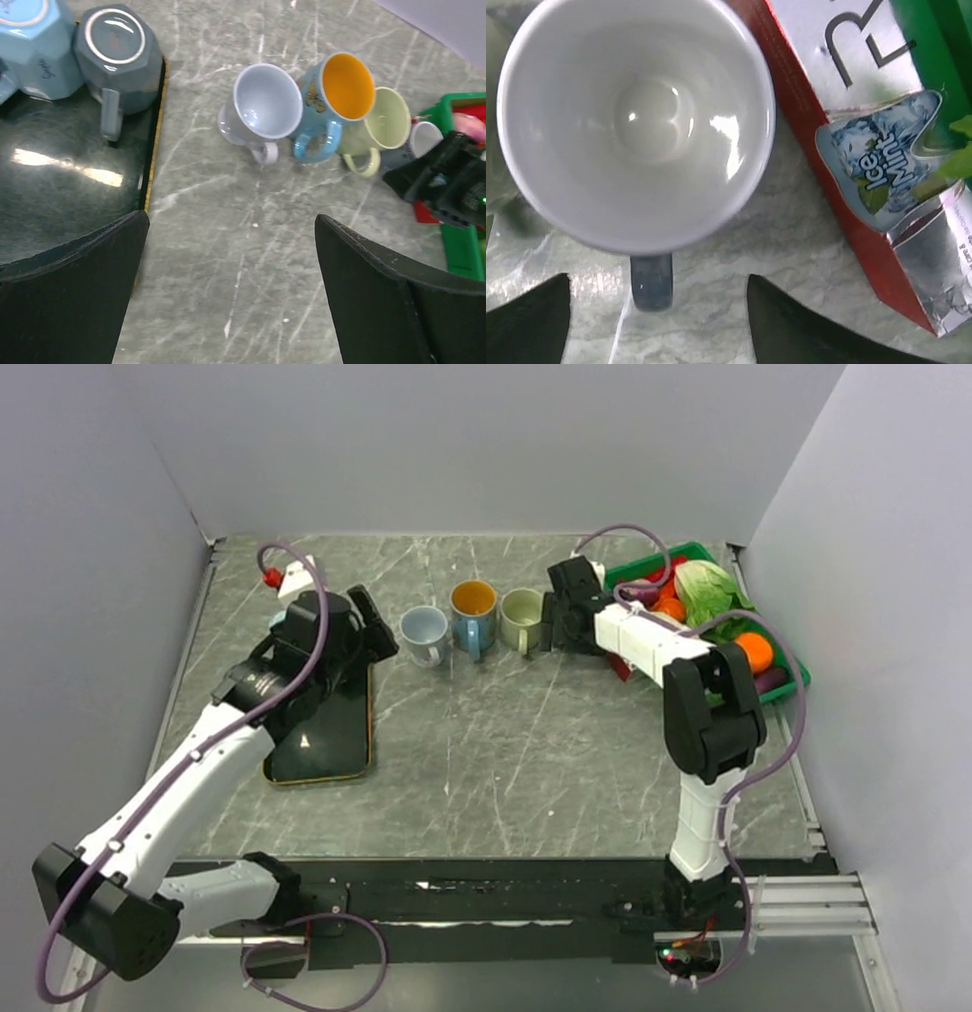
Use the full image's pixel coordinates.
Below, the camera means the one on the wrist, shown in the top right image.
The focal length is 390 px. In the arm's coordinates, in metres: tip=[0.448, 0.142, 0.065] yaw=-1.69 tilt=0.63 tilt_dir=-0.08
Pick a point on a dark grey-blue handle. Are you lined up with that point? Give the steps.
Dark grey-blue handle: pixel (652, 281)
Where the gripper would land if lowered straight down: (657, 283)
Gap right in the image ≈ 0.000 m
Gap up in the image ≈ 0.009 m
Image right, in the arm's axes = (cos(yaw), sin(yaw)) = (cos(-1.69), sin(-1.69)) = (-0.119, -0.993)
Image up, in the arm's axes = (-sin(yaw), cos(yaw)) = (0.993, -0.119)
Move = gap right × image right + gap up × image up = 0.000 × (-0.119, -0.993) + 0.009 × (0.993, -0.119) = (0.009, -0.001) m
Target = tip + move = (0.448, 0.142) + (0.009, -0.001) = (0.457, 0.141) m
Length of the move = √(0.009² + (-0.001)²) = 0.009 m
Lined up (within 0.02 m)? 0.009 < 0.02, so yes
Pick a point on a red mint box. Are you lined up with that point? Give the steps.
Red mint box: pixel (843, 148)
Where the gripper would land if lowered straight down: (657, 283)
Gap right in the image ≈ 0.068 m
Gap up in the image ≈ 0.051 m
Image right, in the arm's axes = (cos(yaw), sin(yaw)) = (cos(-1.69), sin(-1.69)) = (-0.119, -0.993)
Image up, in the arm's axes = (-sin(yaw), cos(yaw)) = (0.993, -0.119)
Move = gap right × image right + gap up × image up = 0.068 × (-0.119, -0.993) + 0.051 × (0.993, -0.119) = (0.043, -0.074) m
Target = tip + move = (0.448, 0.142) + (0.043, -0.074) = (0.491, 0.068) m
Length of the move = √(0.043² + (-0.074)²) = 0.086 m
Lined up (within 0.02 m)? 0.086 ≥ 0.02, so no
